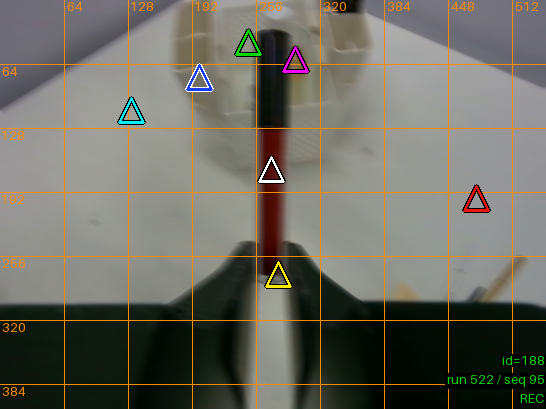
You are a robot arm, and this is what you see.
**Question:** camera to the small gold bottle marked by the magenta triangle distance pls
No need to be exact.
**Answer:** About 39 centimeters.

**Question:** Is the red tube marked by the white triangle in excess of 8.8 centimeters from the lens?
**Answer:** Yep

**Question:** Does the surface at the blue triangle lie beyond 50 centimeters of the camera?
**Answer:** Nope

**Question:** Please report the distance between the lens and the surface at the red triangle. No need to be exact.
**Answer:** Roughly 39 centimeters.

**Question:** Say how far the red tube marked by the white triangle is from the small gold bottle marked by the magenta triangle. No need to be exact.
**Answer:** I get 29 centimeters.

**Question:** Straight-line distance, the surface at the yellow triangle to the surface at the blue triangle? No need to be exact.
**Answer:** 27 centimeters

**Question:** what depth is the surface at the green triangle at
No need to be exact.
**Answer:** I'd say 49 centimeters.

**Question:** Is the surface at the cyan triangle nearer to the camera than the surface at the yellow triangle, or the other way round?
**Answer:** It's the surface at the yellow triangle.

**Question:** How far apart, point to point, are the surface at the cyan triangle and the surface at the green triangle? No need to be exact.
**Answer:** Straight line: 20 centimeters.

